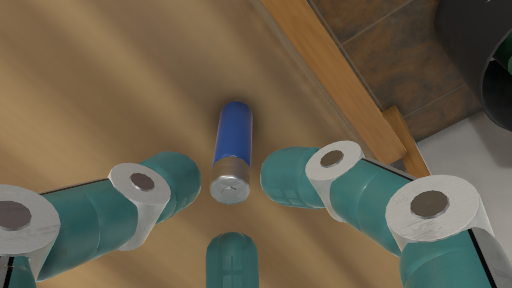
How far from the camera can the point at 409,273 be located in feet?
0.237

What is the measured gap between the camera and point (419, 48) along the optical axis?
108.8 centimetres

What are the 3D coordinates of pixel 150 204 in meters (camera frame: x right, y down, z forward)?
(-0.025, 0.015, 0.098)

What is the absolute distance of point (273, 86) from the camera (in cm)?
16.9

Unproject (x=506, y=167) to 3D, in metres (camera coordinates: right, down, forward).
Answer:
(0.631, 0.059, 1.027)

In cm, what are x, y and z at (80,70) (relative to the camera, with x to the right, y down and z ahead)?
(-7.1, -3.0, 16.5)

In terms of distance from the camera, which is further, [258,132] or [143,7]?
[258,132]

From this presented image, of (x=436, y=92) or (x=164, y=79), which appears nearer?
(x=164, y=79)

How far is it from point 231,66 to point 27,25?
0.078 meters

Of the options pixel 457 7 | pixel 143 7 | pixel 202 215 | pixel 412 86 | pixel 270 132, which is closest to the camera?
pixel 143 7

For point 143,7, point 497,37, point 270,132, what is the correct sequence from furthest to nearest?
point 497,37 → point 270,132 → point 143,7

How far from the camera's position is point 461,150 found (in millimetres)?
1149

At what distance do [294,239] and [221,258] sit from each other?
0.326ft

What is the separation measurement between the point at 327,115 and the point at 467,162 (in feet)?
3.547

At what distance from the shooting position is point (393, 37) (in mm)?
1071

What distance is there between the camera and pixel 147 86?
6.67 inches

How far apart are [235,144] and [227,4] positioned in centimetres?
5.1

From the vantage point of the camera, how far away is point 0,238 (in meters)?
0.068

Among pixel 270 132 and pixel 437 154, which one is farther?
pixel 437 154

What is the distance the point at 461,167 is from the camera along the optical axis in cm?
111.1

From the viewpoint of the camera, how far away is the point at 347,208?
97 millimetres

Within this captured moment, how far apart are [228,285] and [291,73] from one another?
8.5cm

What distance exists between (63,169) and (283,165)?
0.128m
